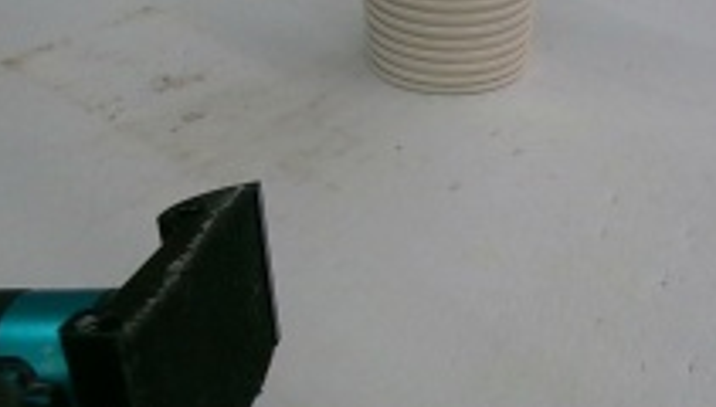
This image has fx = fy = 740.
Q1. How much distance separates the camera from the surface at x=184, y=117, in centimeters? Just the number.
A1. 30.4

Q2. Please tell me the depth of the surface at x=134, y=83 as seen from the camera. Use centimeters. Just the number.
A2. 32.6

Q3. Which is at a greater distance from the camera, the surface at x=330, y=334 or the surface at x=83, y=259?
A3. surface at x=83, y=259

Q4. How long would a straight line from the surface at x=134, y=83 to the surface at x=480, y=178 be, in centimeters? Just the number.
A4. 15.4

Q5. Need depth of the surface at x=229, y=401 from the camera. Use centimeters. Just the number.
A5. 9.7

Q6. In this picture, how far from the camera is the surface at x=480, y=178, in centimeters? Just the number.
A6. 26.1

